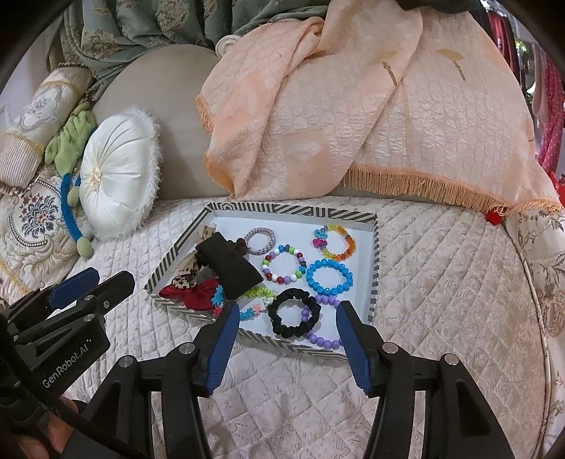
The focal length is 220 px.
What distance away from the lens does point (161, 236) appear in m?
0.453

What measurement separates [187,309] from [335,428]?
226mm

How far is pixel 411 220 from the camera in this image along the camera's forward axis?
1.159 ft

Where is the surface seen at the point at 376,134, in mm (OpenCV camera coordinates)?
(162, -203, 317)

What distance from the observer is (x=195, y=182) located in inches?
21.85

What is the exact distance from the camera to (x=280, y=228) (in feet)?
1.269

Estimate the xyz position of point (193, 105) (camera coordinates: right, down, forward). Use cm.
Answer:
(-22.3, -35.6, 41.4)

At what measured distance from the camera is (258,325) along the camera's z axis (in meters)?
0.266

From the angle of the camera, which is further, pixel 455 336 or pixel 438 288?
pixel 438 288

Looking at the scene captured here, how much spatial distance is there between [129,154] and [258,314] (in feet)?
1.597

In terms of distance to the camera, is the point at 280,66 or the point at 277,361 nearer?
the point at 277,361

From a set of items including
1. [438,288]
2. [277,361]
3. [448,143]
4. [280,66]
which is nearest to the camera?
[277,361]

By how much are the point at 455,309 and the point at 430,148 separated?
28.0 cm

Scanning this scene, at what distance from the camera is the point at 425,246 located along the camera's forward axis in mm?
306

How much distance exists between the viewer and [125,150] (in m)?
0.393

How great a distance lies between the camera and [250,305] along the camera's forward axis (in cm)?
28.7

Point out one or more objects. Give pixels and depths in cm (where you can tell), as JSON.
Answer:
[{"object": "leopard ribbon", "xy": [191, 274], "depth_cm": 29.6}, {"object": "black scrunchie", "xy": [274, 311], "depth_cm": 26.2}, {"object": "orange-and-yellow bracelet", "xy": [350, 244]}, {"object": "multicoloured bracelet", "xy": [281, 249]}, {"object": "red bow", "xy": [191, 291], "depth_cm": 28.8}, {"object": "purple bracelet", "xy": [323, 343]}]

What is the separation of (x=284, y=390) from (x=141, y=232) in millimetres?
508
